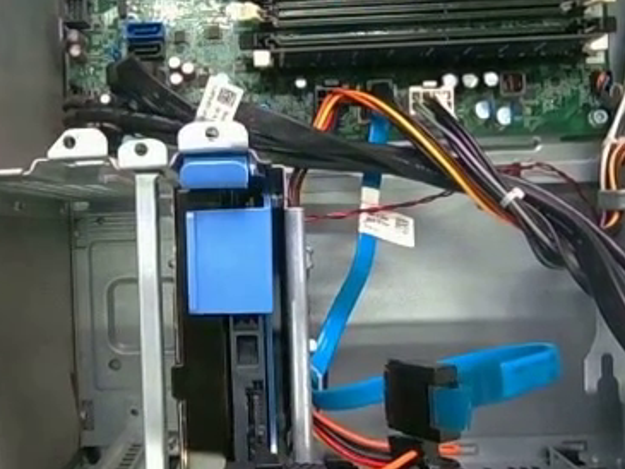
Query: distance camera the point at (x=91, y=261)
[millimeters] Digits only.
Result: 316
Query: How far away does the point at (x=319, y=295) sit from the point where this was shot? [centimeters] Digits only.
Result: 33
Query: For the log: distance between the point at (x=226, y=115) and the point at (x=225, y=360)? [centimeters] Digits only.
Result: 10
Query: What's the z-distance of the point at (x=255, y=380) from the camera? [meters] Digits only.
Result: 0.17
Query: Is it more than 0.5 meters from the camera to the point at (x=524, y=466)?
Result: No
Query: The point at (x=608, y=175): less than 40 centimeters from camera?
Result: Yes
